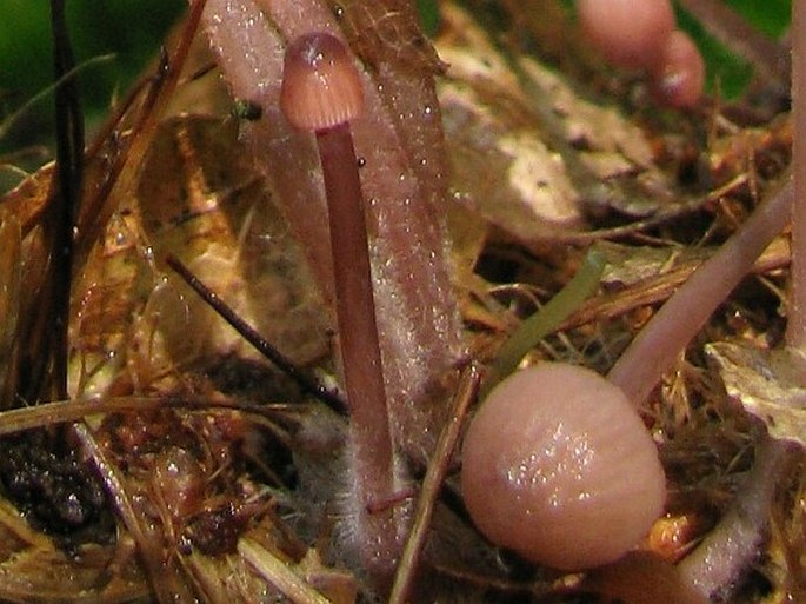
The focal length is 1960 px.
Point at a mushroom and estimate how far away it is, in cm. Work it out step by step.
Location: (355, 310)
Endpoints: (318, 32), (384, 573)
Apparent size = √((384 − 318)² + (573 − 32)²) = 545 px
Physical size ≈ 2.6 cm
Distance = focal length × physical size / apparent size = 1960 × 2.6 / 545 = 9.4 cm
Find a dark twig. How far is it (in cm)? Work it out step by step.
Location: (257, 339)
Endpoints: (165, 259), (346, 412)
Apparent size = √((346 − 165)² + (412 − 259)²) = 237 px
Physical size ≈ 1.3 cm
Distance = focal length × physical size / apparent size = 1960 × 1.3 / 237 = 10.8 cm
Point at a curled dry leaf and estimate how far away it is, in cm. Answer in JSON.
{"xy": [765, 386], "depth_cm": 10.0}
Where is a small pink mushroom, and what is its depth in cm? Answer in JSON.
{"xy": [560, 469], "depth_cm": 9.3}
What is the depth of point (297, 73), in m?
0.090
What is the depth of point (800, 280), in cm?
10.2
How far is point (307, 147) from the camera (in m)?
0.104
